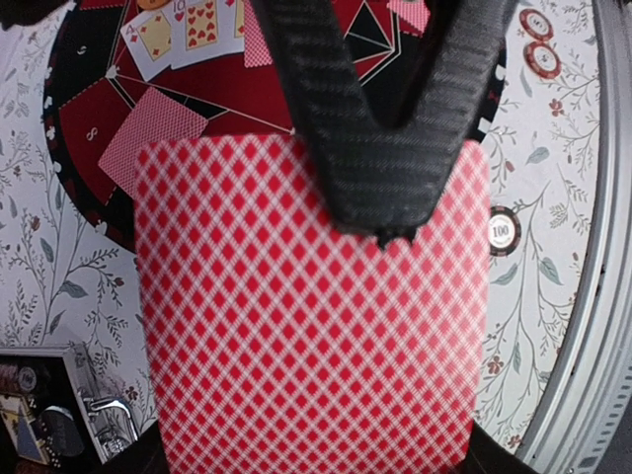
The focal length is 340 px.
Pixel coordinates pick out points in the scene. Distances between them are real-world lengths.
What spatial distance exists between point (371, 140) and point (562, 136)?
0.300 m

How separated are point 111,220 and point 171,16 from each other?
204mm

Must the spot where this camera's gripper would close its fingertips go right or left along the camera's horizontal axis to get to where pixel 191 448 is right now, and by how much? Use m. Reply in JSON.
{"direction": "left", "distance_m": 0.025}

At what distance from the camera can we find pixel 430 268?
5.4 centimetres

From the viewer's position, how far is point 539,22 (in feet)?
0.788

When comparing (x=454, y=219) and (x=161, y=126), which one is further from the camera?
(x=161, y=126)

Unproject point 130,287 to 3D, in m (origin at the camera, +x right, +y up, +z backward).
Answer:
(-0.159, -0.048, -0.262)

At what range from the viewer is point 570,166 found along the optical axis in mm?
239

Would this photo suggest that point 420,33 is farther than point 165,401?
Yes

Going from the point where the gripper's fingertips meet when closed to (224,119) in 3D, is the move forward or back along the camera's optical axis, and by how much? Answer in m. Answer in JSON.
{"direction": "forward", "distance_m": 0.162}

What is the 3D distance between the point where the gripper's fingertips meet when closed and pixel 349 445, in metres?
0.041

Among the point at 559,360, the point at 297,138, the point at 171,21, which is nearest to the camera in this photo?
the point at 297,138

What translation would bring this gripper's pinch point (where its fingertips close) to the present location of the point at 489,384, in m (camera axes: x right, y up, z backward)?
(0.150, -0.078, -0.148)

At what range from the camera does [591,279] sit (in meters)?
0.235

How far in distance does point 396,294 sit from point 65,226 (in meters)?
0.333

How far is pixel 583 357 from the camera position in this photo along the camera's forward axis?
23.4cm

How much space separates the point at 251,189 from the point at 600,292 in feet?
1.120

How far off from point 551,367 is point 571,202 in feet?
0.492

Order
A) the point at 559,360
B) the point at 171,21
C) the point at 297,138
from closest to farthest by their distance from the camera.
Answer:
the point at 297,138 < the point at 559,360 < the point at 171,21

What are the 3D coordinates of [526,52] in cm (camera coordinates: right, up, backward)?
(19.9, 16.7, -23.9)

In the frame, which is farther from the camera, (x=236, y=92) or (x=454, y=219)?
(x=236, y=92)

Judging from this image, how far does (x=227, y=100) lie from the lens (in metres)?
0.256

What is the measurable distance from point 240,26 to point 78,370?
0.349m

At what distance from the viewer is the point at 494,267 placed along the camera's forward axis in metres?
0.243

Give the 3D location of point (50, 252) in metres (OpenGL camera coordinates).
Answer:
(-0.265, -0.020, -0.269)

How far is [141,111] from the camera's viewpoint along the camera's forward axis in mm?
261

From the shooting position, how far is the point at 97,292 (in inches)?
10.42
